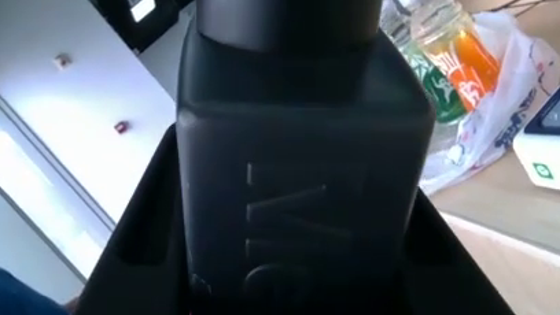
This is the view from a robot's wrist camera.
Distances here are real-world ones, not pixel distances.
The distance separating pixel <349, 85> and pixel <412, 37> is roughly 0.58 m.
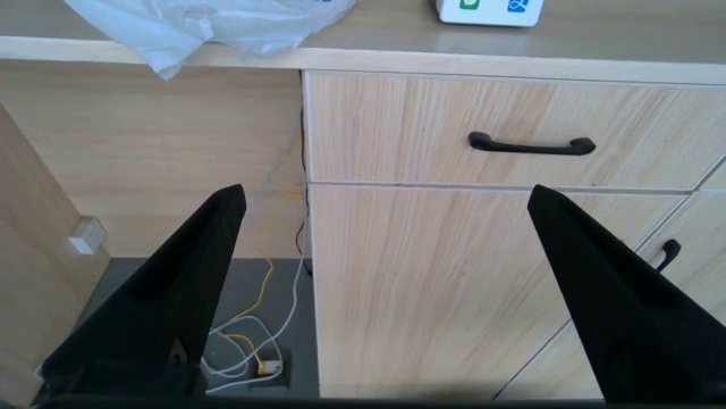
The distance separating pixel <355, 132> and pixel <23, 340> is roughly 1.06 m.
